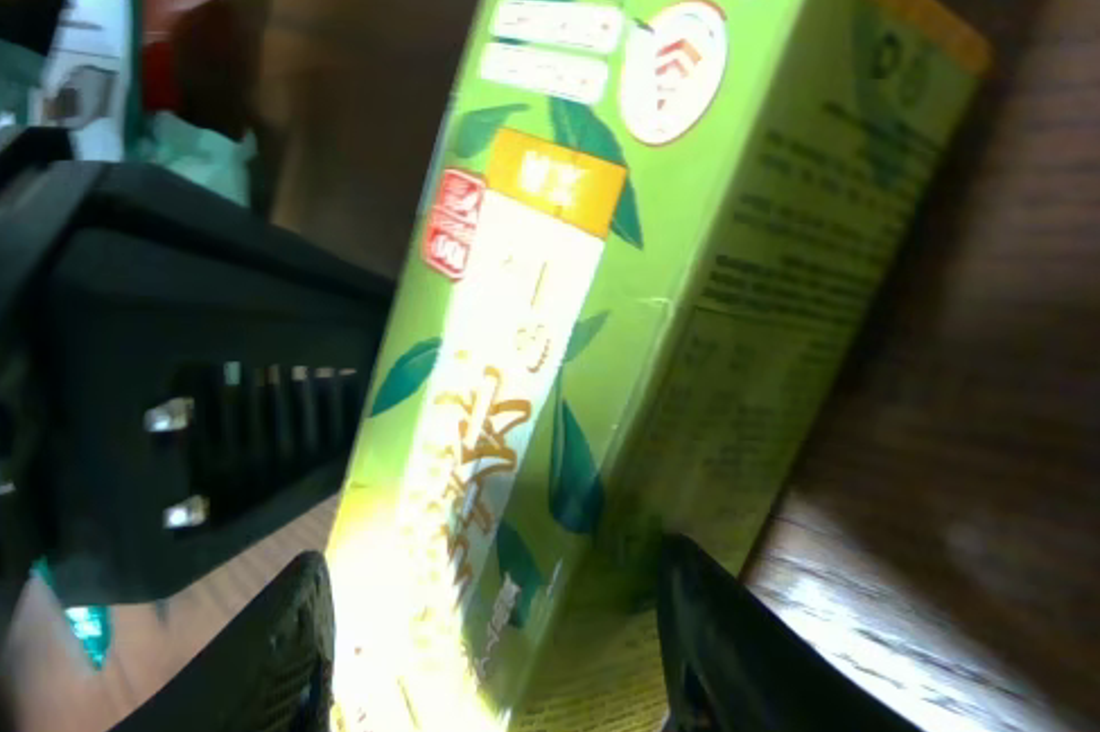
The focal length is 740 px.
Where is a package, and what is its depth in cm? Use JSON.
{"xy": [714, 89], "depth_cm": 7.4}
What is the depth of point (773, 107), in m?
0.071
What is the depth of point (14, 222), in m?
0.110
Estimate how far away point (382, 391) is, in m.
0.118
